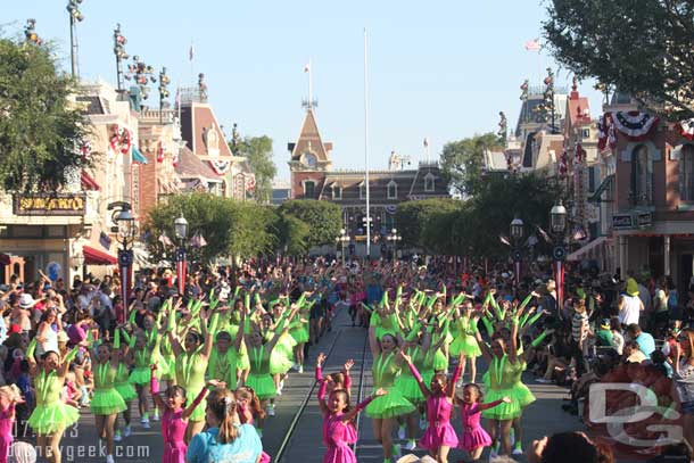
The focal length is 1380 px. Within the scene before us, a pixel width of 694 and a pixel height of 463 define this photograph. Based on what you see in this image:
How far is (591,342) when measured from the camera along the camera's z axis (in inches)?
886

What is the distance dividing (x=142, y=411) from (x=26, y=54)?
44.7 feet

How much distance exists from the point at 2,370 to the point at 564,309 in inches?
487

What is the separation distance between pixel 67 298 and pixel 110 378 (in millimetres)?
13058

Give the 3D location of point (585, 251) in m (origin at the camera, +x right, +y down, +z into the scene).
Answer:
(9.70, 0.83, 56.28)

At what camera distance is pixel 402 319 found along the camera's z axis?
70.7ft

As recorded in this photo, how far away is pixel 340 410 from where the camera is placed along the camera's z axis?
12.5m

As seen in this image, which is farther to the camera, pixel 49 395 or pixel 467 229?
pixel 467 229

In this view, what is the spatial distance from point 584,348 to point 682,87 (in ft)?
15.6

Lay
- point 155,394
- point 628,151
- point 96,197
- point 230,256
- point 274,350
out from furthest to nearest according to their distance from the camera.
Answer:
point 230,256, point 96,197, point 628,151, point 274,350, point 155,394

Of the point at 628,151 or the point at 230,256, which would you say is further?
the point at 230,256

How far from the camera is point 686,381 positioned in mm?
16203

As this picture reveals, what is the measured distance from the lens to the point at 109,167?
193 feet

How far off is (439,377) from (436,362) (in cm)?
496

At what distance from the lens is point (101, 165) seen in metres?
54.5

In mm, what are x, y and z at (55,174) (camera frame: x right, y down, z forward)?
(-6934, -1352, 32875)

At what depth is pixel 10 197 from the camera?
40.2 m

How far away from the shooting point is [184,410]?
12703 millimetres

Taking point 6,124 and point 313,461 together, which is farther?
point 6,124

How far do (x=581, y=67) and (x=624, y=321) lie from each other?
14.9 ft

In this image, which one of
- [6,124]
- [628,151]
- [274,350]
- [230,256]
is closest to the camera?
[274,350]

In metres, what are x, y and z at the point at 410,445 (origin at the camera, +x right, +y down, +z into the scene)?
(0.74, 2.52, 16.30)

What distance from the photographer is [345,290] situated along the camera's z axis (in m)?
45.4
